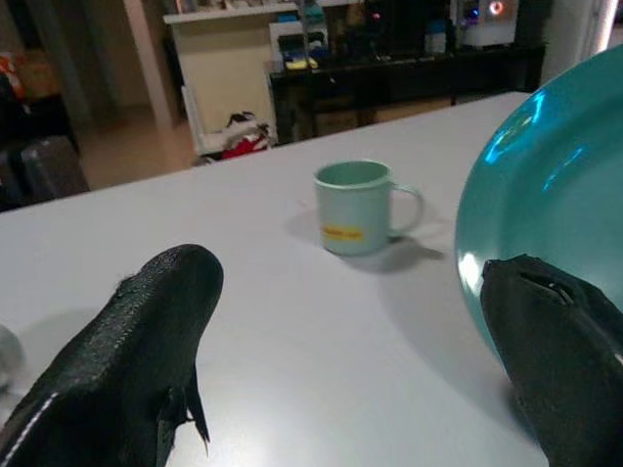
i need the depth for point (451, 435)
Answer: 230 millimetres
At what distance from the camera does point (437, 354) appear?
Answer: 281 millimetres
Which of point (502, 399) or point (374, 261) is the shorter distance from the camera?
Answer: point (502, 399)
